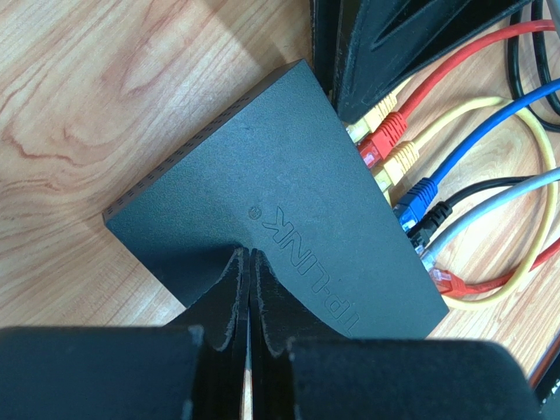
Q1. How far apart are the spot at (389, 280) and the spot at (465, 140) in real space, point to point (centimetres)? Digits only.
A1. 9

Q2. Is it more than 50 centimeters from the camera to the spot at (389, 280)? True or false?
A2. False

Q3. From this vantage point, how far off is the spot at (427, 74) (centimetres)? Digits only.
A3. 21

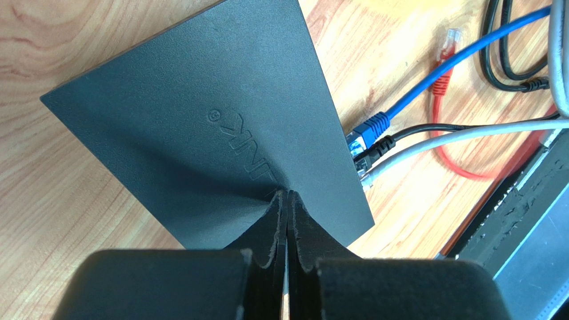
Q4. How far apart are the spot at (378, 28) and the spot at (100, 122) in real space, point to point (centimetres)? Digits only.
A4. 15

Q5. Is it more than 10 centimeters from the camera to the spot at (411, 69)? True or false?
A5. True

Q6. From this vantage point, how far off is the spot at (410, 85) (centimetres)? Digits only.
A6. 20

